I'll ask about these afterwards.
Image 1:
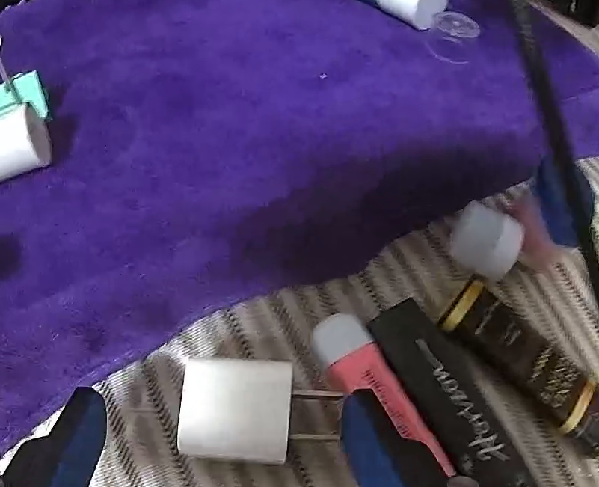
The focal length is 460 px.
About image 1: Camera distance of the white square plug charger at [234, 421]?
About 108 millimetres.
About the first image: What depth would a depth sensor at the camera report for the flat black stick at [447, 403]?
About 125 millimetres.
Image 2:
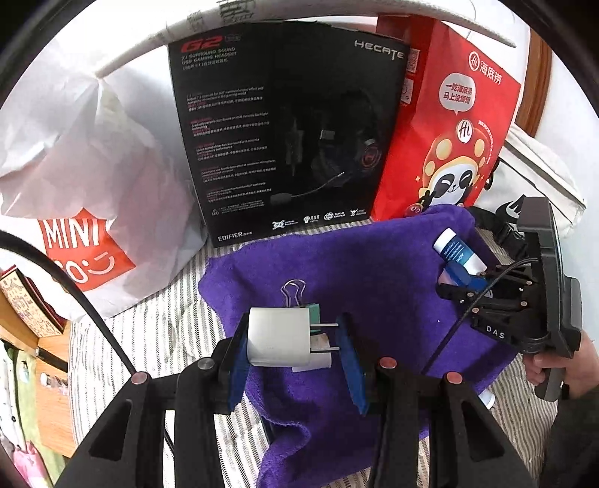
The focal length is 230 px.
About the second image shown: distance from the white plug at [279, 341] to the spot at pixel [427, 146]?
About 250 millimetres.
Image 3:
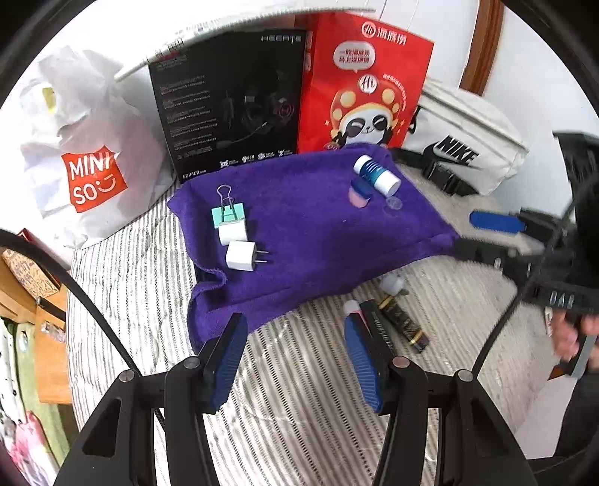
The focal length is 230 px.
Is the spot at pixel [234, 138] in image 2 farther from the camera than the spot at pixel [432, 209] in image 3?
No.
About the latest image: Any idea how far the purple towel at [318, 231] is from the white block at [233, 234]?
About 109 millimetres.
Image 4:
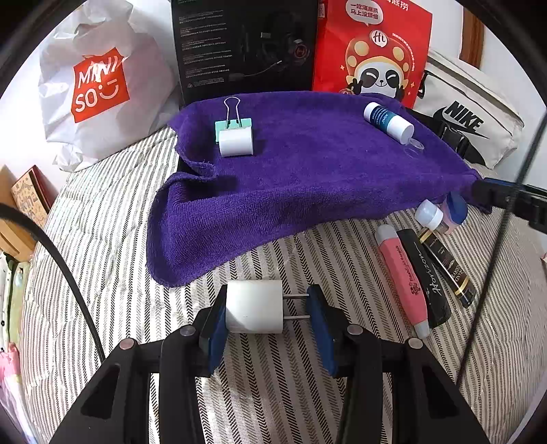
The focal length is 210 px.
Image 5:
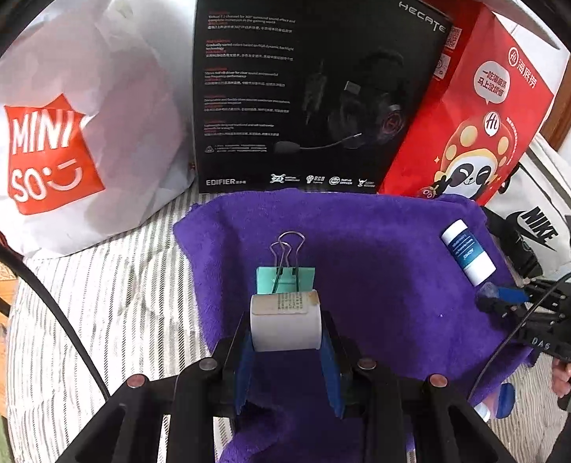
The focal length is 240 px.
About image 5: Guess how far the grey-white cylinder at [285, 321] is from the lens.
About 96 millimetres.
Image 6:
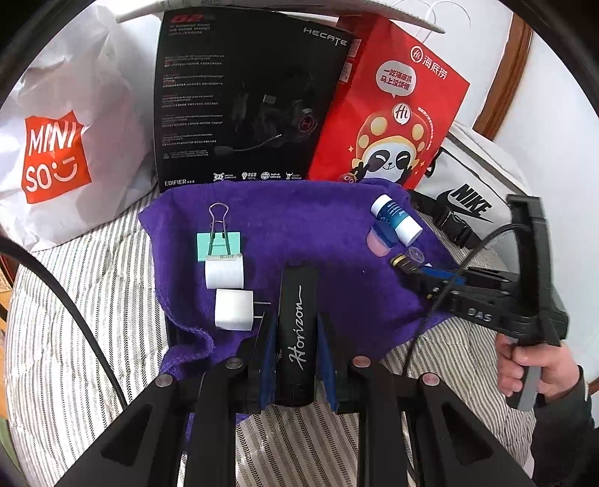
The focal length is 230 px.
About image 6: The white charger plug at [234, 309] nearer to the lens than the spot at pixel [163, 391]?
No.
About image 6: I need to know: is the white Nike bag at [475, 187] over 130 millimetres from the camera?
Yes.
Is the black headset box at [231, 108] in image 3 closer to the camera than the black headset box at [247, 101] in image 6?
No.
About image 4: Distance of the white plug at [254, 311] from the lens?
About 98 millimetres.
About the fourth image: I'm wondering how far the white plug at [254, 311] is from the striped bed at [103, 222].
About 177 millimetres.
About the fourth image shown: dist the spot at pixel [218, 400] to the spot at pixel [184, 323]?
About 52 millimetres.
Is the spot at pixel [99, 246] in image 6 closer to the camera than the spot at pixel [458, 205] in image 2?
Yes.
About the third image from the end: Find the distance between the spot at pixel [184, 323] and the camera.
About 113 millimetres.
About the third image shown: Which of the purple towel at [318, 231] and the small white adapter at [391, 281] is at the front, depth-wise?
The small white adapter.
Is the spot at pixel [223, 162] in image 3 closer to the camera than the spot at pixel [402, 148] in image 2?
No.
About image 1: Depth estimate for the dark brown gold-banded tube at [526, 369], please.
About 132 millimetres.
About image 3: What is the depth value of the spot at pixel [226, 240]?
About 257 millimetres.
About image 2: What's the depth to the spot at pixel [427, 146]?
About 205 millimetres.
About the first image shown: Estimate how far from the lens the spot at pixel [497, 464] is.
About 115 millimetres.
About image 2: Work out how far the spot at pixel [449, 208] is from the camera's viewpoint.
About 266 millimetres.
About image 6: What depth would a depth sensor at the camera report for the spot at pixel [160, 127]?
About 188 millimetres.
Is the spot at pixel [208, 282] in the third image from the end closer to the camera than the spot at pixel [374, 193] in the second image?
Yes.
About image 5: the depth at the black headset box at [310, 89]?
About 173 millimetres.
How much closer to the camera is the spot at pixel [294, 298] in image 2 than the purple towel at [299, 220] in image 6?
50 millimetres.
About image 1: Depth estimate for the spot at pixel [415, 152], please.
About 186 millimetres.
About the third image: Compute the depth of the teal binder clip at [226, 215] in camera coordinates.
About 283 millimetres.
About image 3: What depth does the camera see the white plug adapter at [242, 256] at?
About 240 millimetres.
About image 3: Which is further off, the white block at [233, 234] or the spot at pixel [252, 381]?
The white block at [233, 234].
